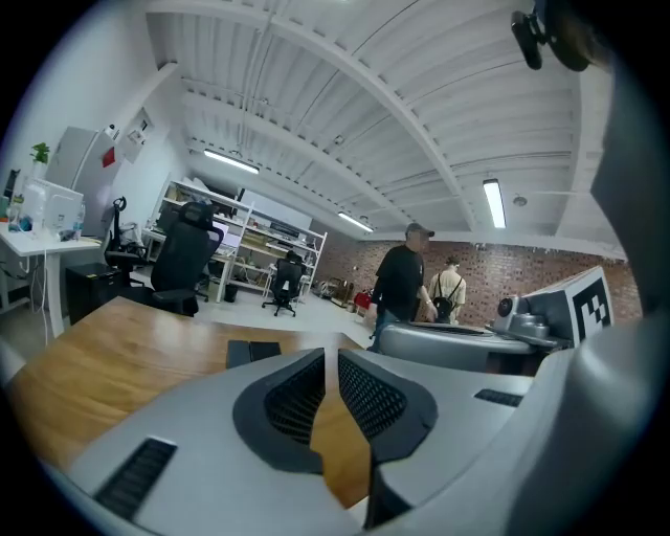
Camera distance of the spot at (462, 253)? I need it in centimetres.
It's 281.3 cm away.

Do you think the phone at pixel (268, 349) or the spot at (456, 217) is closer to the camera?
The phone at pixel (268, 349) is closer.

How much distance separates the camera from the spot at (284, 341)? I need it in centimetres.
The depth is 55.3 cm.

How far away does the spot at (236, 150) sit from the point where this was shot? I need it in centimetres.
It's 266.9 cm away.

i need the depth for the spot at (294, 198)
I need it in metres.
About 4.137 m from the camera.

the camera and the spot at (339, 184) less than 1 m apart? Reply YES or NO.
NO

